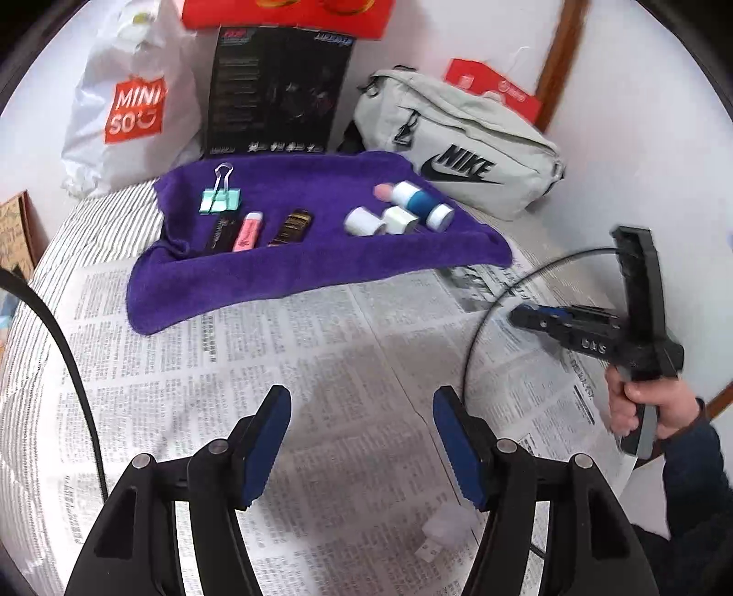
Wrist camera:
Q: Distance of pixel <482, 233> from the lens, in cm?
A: 28.4
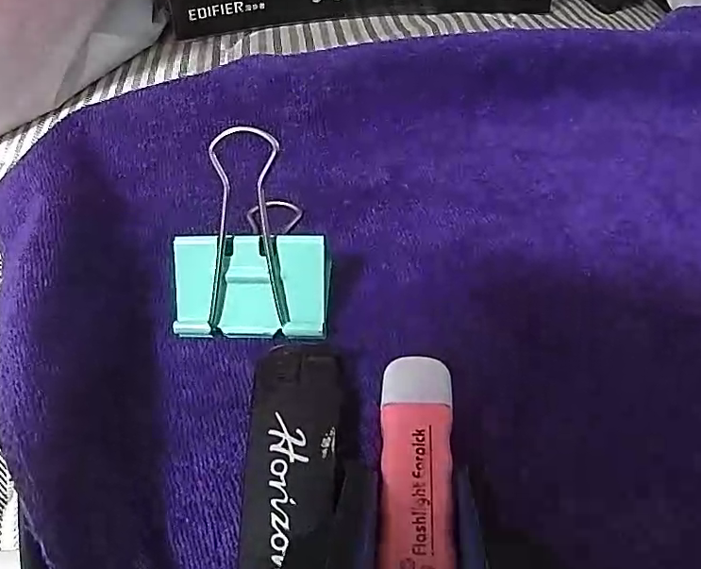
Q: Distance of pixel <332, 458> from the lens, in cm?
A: 11.9
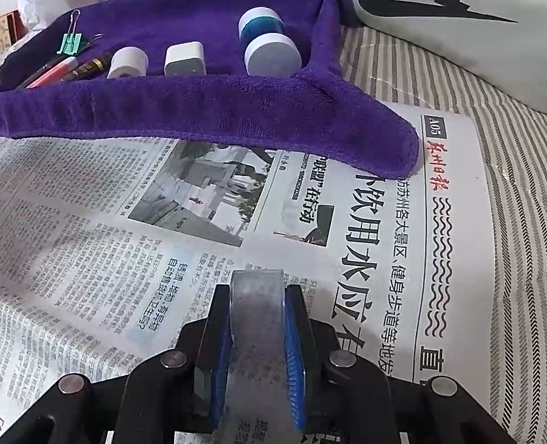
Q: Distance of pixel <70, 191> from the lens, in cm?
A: 16.7
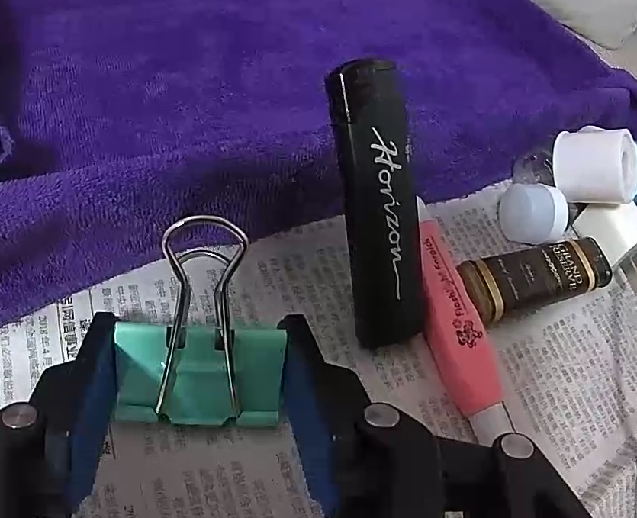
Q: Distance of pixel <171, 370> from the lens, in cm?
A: 10.3
